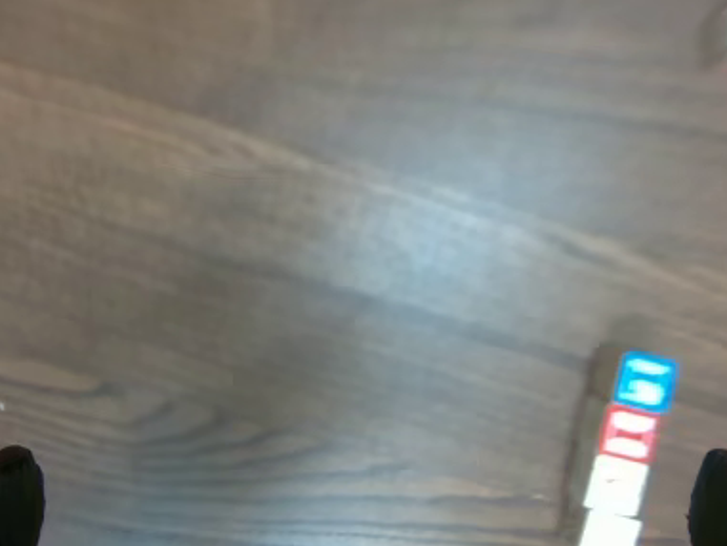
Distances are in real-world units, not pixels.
The direct distance between pixel (x=659, y=132) and pixel (x=411, y=422) works out to 23 centimetres.
Seen from the camera, pixel (x=67, y=354) lies at a depth of 36 centimetres.
Seen from the camera, pixel (x=75, y=512) lies at a depth of 36 centimetres.
